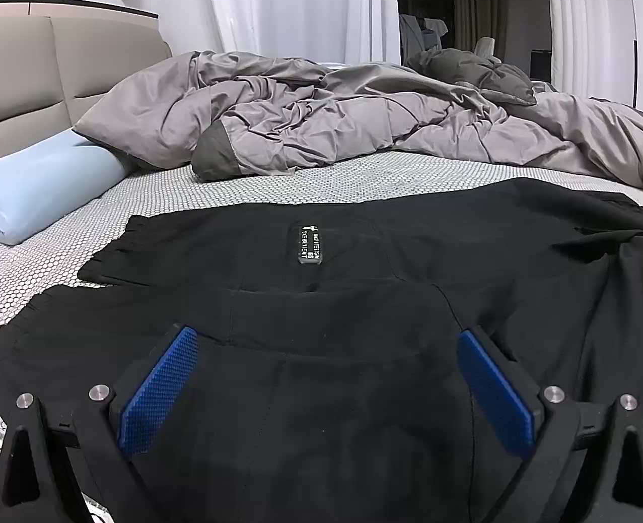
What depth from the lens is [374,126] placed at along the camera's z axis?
74.5cm

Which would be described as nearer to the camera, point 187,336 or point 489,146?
point 187,336

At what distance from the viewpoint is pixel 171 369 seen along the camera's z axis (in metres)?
0.095

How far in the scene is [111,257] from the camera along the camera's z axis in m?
0.310

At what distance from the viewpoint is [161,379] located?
0.086 m

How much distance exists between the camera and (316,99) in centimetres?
92.0

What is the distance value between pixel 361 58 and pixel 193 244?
205.0 centimetres

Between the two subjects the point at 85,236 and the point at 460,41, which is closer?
the point at 85,236

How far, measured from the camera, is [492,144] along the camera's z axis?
26.76 inches

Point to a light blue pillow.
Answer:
[32, 187]

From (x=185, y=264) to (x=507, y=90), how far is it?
0.946m

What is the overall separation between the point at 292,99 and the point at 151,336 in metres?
0.880

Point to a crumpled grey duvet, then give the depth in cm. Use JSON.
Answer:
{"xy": [360, 122], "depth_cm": 75.2}

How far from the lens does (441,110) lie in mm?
768

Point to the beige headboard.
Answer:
(7,71)

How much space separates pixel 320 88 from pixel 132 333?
3.177 feet

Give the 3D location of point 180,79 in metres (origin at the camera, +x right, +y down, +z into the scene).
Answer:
(-0.461, -0.576, 0.817)

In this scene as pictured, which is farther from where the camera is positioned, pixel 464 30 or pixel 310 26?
pixel 464 30

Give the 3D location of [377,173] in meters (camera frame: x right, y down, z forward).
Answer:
(0.115, -0.180, 0.624)

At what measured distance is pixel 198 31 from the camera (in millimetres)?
1723
